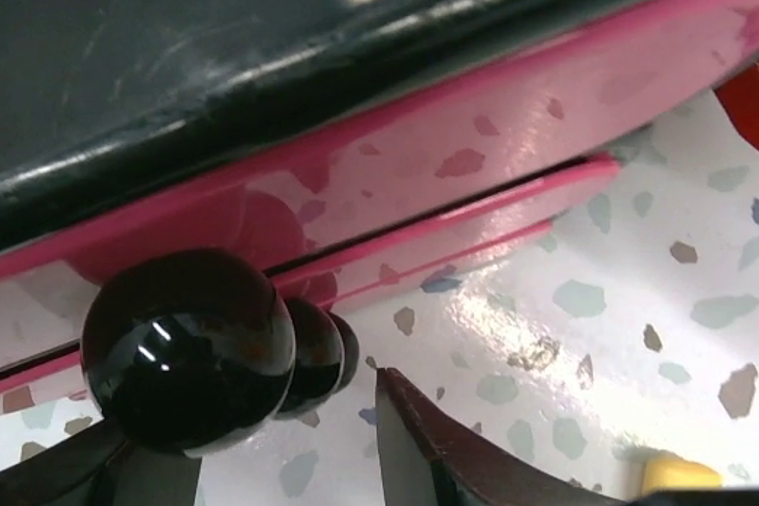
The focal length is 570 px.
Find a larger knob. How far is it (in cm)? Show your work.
Pixel: (186, 336)
Edges: (88, 387), (290, 320)
Size in the image = √((290 − 88)² + (387 − 320)²) = 213 px
Actual size ≈ 2.9 cm
Depth = focal length × actual size ÷ size in the image = 570 × 2.9 ÷ 213 = 7.8 cm
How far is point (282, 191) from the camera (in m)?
0.068
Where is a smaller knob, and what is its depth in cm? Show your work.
Pixel: (319, 346)
Edges: (308, 410), (316, 307)
Size in the image = √((316 − 308)² + (410 − 307)²) = 103 px
Actual size ≈ 2.5 cm
Depth = focal length × actual size ÷ size in the image = 570 × 2.5 ÷ 103 = 13.8 cm
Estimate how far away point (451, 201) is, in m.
0.101
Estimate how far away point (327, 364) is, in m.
0.135
